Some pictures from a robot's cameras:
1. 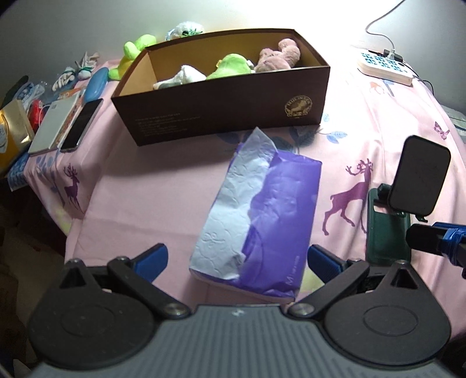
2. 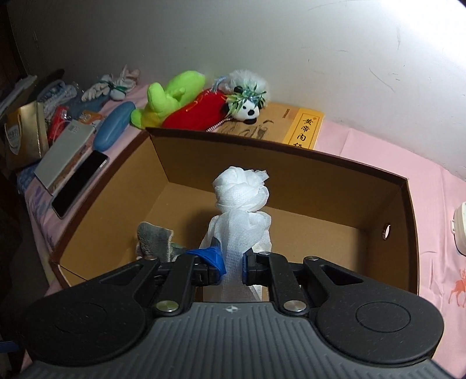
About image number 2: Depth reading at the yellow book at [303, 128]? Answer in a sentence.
The picture puts the yellow book at [303, 128] at a depth of 40.0 cm.
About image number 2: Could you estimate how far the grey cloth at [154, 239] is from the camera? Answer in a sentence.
The depth of the grey cloth at [154, 239] is 22.4 cm.
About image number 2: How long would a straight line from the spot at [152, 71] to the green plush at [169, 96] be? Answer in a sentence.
A straight line from the spot at [152, 71] to the green plush at [169, 96] would be 23.8 cm long.
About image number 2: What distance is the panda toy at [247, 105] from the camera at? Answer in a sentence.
The distance from the camera to the panda toy at [247, 105] comes out to 41.0 cm.
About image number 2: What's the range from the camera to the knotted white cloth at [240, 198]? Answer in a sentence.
The knotted white cloth at [240, 198] lies at roughly 16.4 cm from the camera.
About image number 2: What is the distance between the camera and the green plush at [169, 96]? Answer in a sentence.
Relative to the camera, the green plush at [169, 96] sits at a depth of 43.0 cm.
